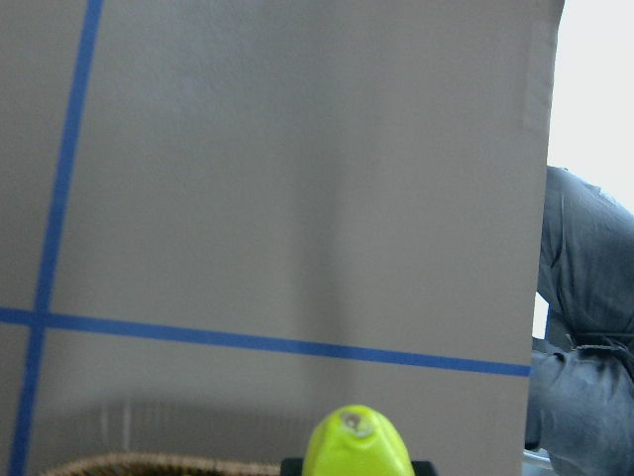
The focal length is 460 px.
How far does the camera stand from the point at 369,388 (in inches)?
15.13

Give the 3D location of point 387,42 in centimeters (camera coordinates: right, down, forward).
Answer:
(6.3, -17.3, 40.7)

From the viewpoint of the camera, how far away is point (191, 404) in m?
0.348

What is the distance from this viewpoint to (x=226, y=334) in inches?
14.07

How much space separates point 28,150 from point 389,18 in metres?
0.314

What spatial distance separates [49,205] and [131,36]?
0.143 m

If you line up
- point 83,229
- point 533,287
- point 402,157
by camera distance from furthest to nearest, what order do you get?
point 533,287, point 402,157, point 83,229

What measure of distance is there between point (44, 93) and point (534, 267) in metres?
0.440

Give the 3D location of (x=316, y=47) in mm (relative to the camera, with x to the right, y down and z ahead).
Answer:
(-1, -161, 390)

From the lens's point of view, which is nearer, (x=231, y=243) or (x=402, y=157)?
(x=231, y=243)

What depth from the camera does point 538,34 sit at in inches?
17.66

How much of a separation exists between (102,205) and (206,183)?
7.7 cm

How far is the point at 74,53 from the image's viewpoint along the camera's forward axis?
341 millimetres

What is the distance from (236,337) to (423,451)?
0.192 m

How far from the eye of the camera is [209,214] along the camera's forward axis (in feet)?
1.179

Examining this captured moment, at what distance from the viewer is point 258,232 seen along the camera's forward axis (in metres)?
0.368

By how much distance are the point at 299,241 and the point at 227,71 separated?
0.149 meters

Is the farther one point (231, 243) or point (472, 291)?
point (472, 291)

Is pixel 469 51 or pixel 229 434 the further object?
pixel 469 51

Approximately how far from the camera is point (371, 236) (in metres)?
0.392

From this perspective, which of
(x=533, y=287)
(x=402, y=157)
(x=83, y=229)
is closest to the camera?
(x=83, y=229)

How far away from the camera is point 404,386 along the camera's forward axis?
0.392 m

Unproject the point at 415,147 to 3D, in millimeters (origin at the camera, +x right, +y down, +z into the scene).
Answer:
(87, -79, 407)
